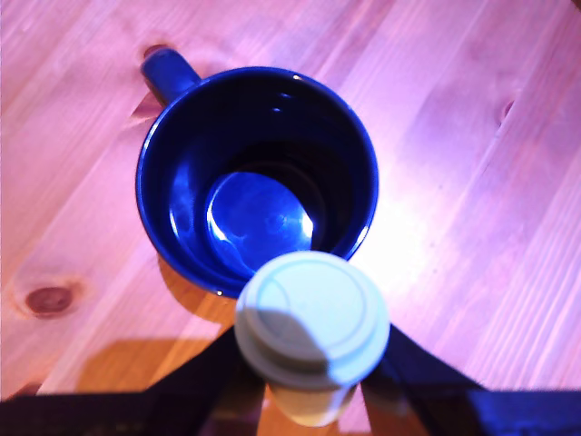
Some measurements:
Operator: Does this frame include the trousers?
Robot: No
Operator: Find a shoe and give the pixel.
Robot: I can't tell, because I don't see any shoe.
Operator: Which is farther out, point 157,66 or point 407,354?
Robot: Point 157,66
Operator: Compute the depth of point 204,330 in camera coordinates.
Robot: 220mm
Operator: Estimate the distance that separates the cup at 172,195 and point 70,312.
Robot: 109mm
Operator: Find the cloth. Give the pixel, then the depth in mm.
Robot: I'd need a view that shows the cloth, and this one doesn't.
